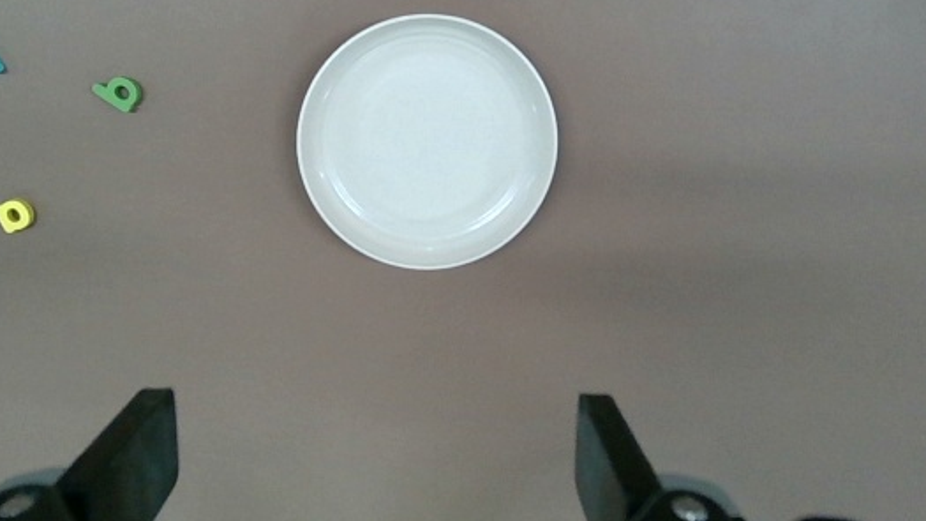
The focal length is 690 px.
Question: Quick one: is the beige plate located at x=427, y=143 leftward of the tool tip? Return a boolean.
Answer: false

Question: In the direction the gripper is pointing, how far off is the beige plate located at x=427, y=143?
Answer: 38.1 centimetres

Question: Which way in the onboard image, up or down, gets the tool pointing at the beige plate located at x=427, y=143?
Answer: up

